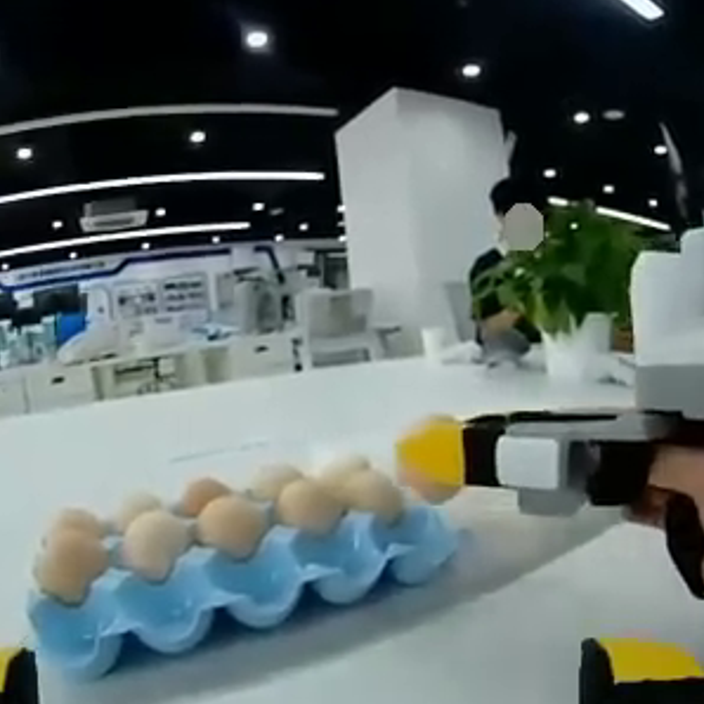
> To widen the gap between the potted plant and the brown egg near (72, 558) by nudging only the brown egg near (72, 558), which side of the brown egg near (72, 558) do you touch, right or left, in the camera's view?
Right.
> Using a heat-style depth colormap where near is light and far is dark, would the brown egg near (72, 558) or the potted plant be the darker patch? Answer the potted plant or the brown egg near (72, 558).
The potted plant.
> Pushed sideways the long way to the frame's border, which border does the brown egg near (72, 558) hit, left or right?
Right.
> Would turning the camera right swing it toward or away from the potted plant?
Toward.
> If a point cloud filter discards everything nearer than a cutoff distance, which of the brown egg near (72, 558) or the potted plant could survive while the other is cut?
The potted plant.
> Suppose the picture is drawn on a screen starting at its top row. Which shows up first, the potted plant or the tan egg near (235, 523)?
The potted plant.
